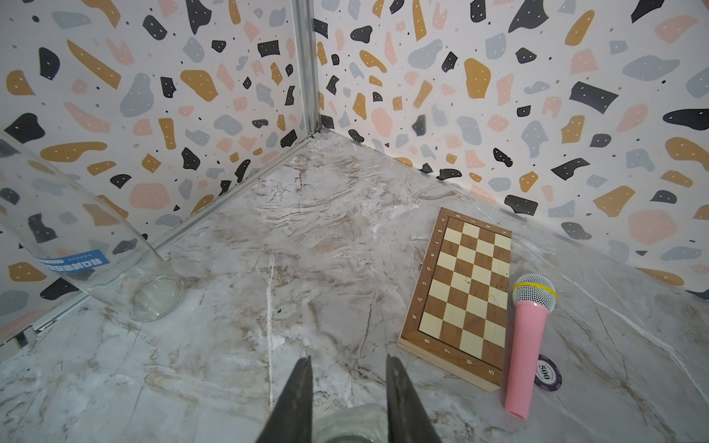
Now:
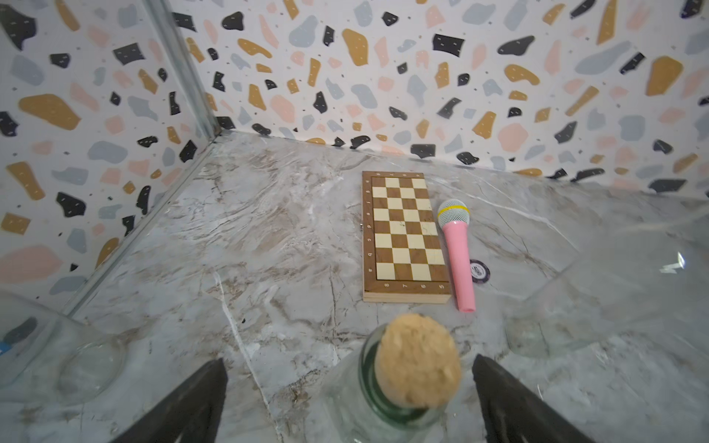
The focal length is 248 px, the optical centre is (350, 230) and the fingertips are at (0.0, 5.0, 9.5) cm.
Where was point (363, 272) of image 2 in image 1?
[406, 315]
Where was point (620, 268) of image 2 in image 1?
out of view
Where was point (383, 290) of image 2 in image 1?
[421, 345]
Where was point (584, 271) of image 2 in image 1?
out of view
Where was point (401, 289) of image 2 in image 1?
[442, 353]
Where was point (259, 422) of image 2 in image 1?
[259, 415]
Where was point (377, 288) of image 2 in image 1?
[415, 340]
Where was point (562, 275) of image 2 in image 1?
[675, 437]
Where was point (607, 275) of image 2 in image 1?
out of view
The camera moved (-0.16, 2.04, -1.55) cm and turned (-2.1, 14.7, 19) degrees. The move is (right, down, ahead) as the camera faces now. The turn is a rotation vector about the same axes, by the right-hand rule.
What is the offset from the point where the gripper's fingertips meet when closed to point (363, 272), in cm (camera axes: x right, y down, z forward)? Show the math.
Match in image 1: (406, 315)
Lens distortion: small, but non-square pixels can throw off triangulation
Depth: about 36.3 cm
Right of the camera: about 1.9 cm
Down from the camera: about 5.8 cm
From the fingertips = (right, down, depth) - fingertips = (1.9, 5.8, 36.3) - (0.0, 5.0, 9.5) = (1.9, 0.8, 26.8) cm
Would the fingertips close on that exact spot? no
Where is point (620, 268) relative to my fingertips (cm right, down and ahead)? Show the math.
Match in image 1: out of view, so can't triangulate
Depth: about 20.0 cm
Right of the camera: about 21.9 cm
Down from the camera: about 2.8 cm
From the fingertips = (right, down, depth) - fingertips = (21.9, 2.8, 20.0) - (0.0, 5.0, 9.5) = (21.9, -2.2, 10.5) cm
Would the fingertips close on that exact spot? no
